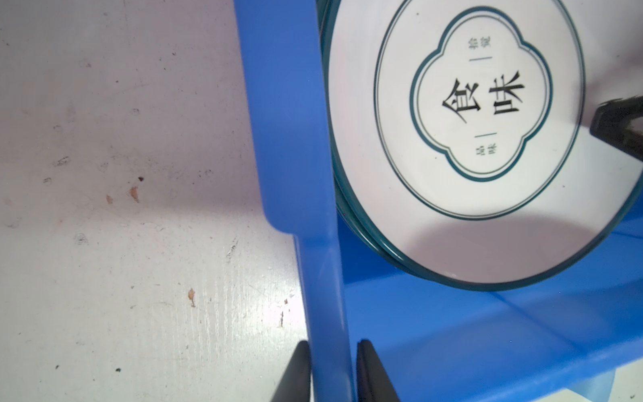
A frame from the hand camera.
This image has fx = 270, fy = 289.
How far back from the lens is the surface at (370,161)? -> 13.6 cm, roughly.
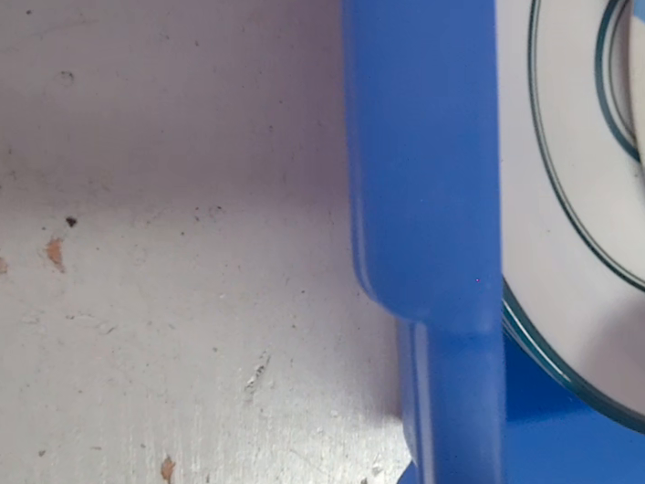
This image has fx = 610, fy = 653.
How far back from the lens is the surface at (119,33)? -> 16.8 cm, roughly.
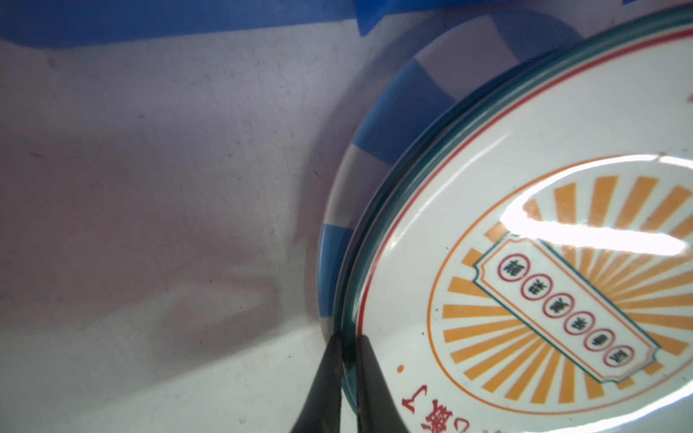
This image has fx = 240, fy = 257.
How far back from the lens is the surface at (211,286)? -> 9.6 cm, roughly.
